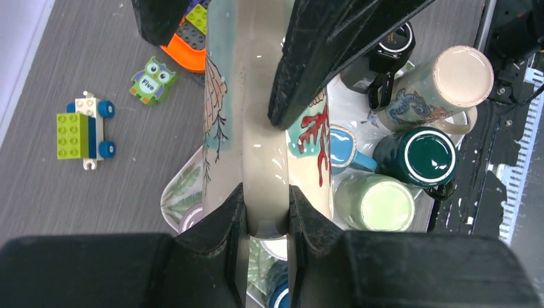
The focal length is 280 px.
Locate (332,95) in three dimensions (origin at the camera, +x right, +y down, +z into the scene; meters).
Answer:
(0.100, -0.098, 0.455)

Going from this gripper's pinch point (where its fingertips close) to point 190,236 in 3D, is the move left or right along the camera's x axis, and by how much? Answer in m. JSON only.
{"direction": "left", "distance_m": 0.021}

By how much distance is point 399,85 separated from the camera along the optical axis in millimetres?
386

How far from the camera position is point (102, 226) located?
0.439 m

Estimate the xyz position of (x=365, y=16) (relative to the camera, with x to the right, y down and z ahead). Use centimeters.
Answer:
(3.0, -4.4, 8.8)

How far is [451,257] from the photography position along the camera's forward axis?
0.104 ft

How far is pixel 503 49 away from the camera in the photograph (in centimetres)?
45.2

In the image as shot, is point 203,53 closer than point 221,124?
No

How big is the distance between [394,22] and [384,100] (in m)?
0.324

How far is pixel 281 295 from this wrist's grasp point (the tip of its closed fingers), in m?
0.256

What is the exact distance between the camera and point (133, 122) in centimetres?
45.1

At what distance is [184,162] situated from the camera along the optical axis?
44.9 centimetres

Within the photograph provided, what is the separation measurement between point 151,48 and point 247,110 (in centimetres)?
41.6

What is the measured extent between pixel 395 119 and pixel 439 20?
21.3 centimetres

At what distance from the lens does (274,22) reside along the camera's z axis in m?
0.144

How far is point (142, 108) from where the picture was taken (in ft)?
1.485

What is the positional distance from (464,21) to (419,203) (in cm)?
32.5

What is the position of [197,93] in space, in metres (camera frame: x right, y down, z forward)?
(-0.123, -0.103, 0.457)

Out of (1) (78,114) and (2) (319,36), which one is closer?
(2) (319,36)

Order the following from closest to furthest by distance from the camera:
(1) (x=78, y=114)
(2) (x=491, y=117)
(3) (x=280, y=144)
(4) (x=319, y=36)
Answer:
1. (4) (x=319, y=36)
2. (3) (x=280, y=144)
3. (1) (x=78, y=114)
4. (2) (x=491, y=117)

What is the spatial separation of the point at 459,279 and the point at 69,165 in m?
0.539

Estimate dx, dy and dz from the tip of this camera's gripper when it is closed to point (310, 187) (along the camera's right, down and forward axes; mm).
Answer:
(25, 0, 11)

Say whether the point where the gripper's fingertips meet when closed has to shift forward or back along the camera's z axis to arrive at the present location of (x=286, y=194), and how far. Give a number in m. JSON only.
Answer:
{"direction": "back", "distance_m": 0.035}

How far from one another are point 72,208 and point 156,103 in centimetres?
21.4

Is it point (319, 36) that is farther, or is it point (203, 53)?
point (203, 53)

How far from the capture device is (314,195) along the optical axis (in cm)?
16.2

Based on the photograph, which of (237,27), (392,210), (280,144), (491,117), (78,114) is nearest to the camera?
(280,144)
